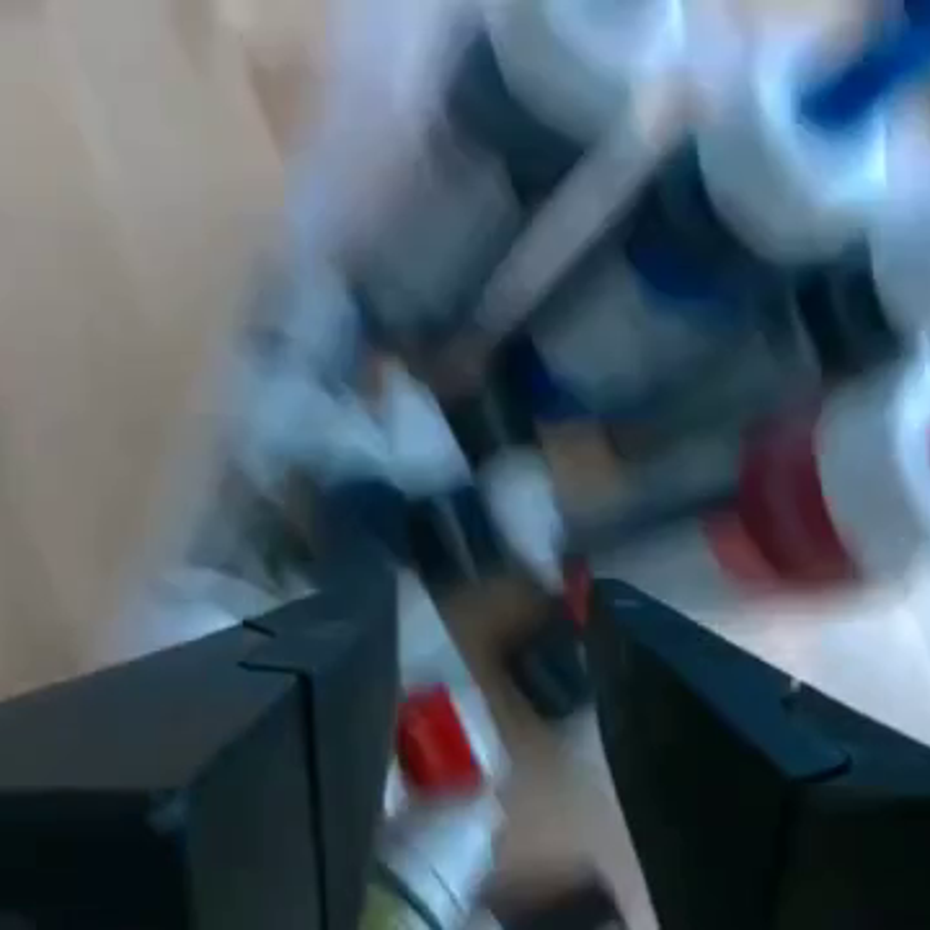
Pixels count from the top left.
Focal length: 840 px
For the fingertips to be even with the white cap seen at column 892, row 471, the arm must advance 1.5 cm.
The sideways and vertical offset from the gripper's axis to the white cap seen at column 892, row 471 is 5.6 cm to the right and 1.4 cm up.
